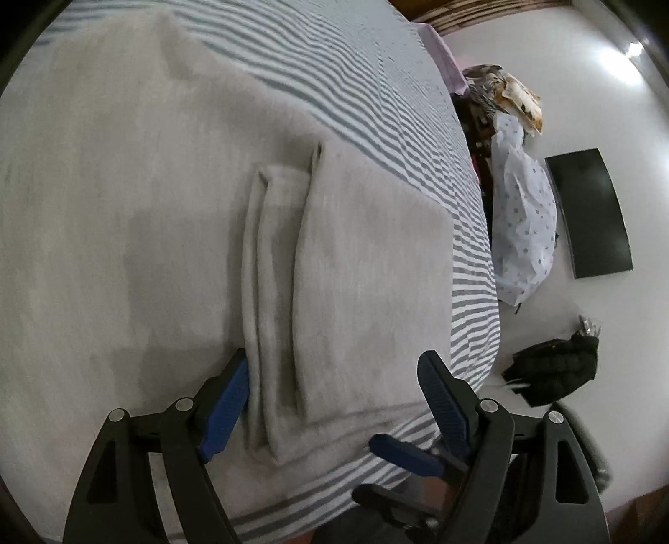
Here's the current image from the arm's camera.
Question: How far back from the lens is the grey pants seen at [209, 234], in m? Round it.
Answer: I'd estimate 0.13 m.

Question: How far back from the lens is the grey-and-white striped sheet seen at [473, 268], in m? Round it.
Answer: I'd estimate 0.46 m.

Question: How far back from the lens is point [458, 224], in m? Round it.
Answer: I'd estimate 0.42 m.

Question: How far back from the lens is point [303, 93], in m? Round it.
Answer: I'd estimate 0.19 m.

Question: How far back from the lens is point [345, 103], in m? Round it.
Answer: I'd estimate 0.24 m.

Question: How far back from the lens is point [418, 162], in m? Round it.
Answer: I'd estimate 0.34 m.

